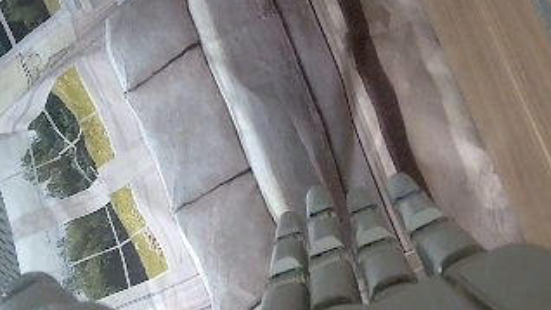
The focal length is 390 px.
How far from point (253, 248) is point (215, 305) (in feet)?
0.350

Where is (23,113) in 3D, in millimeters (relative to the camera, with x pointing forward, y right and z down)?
(746, -454, -63)

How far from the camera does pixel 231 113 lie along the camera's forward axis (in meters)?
0.586

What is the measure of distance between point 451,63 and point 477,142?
0.353ft

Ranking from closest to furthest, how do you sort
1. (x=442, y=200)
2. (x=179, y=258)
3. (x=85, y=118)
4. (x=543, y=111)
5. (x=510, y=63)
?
(x=543, y=111), (x=510, y=63), (x=442, y=200), (x=179, y=258), (x=85, y=118)

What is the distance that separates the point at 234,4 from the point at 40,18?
434 mm

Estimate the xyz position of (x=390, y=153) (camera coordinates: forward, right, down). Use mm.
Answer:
(571, 171, 0)

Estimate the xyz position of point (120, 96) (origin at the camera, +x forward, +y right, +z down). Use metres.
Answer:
(0.646, -0.243, -0.080)

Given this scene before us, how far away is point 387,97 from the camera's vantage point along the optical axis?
22.65 inches

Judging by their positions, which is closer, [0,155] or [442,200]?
[442,200]

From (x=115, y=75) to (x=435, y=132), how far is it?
496 millimetres

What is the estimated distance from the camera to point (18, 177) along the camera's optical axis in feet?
2.574

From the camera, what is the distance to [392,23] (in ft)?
1.918

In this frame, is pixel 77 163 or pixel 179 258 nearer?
pixel 179 258

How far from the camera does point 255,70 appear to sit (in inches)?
23.05

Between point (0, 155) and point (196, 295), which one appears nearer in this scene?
point (196, 295)

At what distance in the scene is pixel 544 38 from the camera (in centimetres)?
29.6

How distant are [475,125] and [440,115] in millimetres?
48

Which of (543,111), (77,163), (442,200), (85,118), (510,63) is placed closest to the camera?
(543,111)

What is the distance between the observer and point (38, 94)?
716mm

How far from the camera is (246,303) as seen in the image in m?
0.552

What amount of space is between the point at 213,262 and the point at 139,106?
25.4cm

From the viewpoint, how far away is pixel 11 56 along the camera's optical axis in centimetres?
81.8
